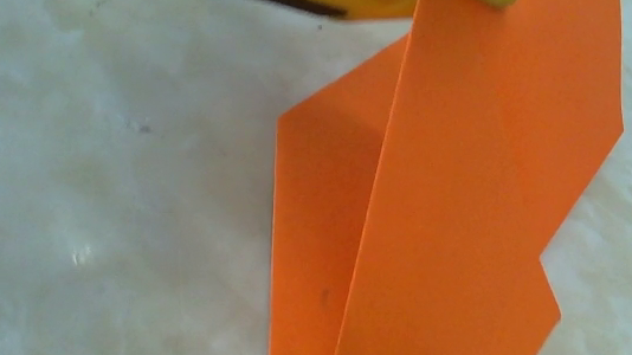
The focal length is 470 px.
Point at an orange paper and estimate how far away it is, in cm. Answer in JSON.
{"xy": [431, 172], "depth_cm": 9.3}
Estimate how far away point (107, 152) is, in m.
0.140
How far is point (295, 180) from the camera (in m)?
0.151
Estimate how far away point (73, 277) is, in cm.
12.1
